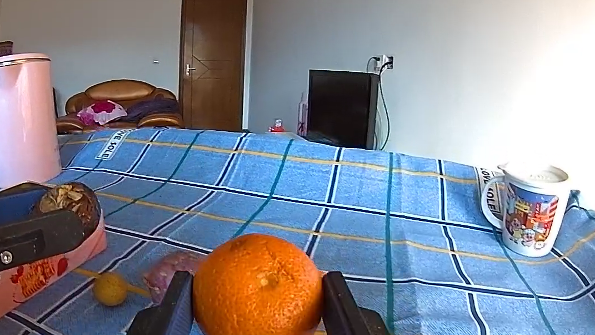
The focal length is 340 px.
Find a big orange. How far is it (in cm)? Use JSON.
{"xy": [257, 303], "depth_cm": 10.0}
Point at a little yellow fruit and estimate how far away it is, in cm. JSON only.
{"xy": [110, 289], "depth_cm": 22.7}
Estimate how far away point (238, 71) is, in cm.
448.9
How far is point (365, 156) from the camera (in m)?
0.48
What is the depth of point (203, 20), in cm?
411.2
